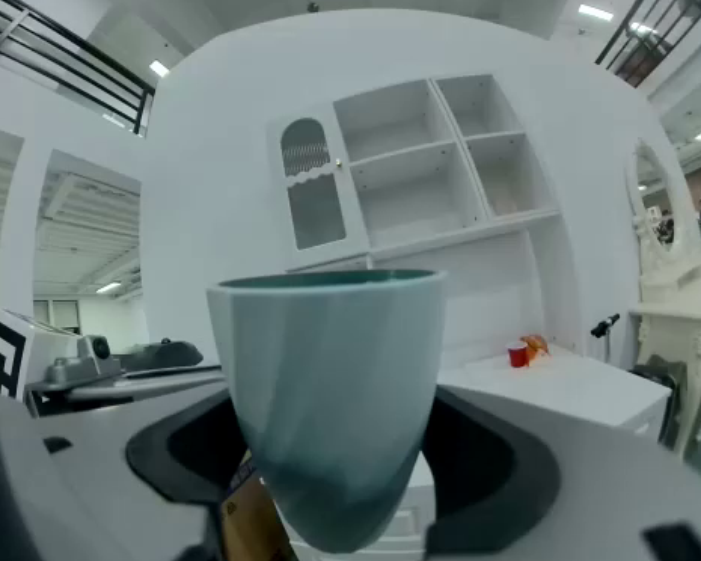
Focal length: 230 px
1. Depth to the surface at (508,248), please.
approximately 88.0 centimeters
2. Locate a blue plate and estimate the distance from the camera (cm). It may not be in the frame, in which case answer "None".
None
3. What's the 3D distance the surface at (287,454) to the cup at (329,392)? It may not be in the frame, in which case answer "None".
approximately 3.8 centimeters
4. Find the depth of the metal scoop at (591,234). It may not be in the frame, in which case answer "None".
None
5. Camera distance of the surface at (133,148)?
approximately 125.2 centimeters
